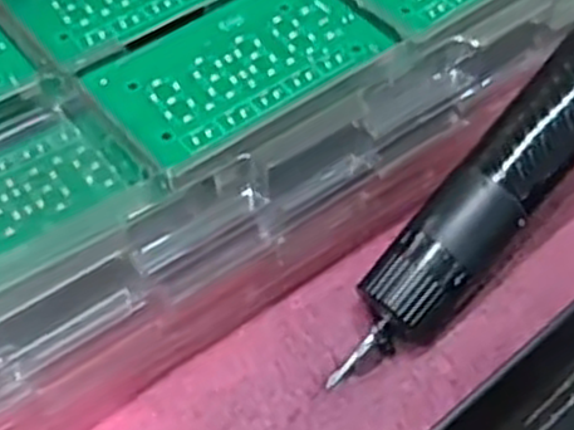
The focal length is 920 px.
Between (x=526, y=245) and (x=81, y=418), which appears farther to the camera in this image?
(x=526, y=245)

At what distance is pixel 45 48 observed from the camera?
347 mm

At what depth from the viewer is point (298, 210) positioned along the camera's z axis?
338 millimetres

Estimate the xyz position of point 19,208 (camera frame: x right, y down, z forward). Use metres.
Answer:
(-0.092, -0.002, 0.316)

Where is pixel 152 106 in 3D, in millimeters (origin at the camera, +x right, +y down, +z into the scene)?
(-48, -39, 331)

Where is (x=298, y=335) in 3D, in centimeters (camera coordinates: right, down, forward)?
(0.4, 4.5, 35.1)

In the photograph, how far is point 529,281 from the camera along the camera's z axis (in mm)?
368

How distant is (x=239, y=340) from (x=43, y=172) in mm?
96

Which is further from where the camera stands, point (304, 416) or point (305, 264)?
point (305, 264)

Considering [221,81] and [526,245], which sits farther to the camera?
[526,245]

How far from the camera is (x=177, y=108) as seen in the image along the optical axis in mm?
332

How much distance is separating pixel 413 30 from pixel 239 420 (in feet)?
0.537

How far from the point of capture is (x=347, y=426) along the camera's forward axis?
12.99 inches

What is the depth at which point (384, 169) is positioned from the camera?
0.362m

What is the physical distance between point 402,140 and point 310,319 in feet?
0.258

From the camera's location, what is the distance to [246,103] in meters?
0.334

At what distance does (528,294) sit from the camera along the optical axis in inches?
14.37

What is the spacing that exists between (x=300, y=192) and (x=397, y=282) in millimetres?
48

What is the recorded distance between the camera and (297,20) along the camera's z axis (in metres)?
0.362

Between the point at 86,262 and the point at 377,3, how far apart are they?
0.163m
